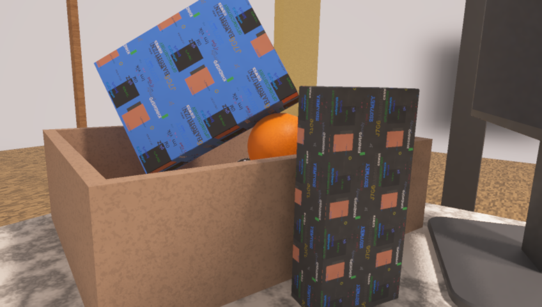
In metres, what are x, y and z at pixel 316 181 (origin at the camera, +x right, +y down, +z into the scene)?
(0.034, 0.022, 0.273)

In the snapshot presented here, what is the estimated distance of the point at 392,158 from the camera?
286mm

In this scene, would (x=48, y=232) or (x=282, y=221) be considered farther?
(x=48, y=232)

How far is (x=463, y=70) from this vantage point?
160.5 centimetres

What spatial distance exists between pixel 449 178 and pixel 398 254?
1574 millimetres

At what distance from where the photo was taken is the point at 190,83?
1.412ft

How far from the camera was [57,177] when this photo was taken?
37.0 centimetres

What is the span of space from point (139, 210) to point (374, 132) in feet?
0.59

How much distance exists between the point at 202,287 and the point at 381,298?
0.502 ft

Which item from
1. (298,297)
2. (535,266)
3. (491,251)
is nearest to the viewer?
(298,297)

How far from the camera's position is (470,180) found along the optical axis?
5.424ft

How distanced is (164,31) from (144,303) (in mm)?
314

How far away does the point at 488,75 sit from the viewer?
54.9 cm

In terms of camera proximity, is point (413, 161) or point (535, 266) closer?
point (535, 266)

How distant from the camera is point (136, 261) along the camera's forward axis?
254 mm

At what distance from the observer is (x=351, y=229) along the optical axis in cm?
28.0

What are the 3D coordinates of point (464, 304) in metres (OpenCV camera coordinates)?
(0.163, 0.127, 0.304)
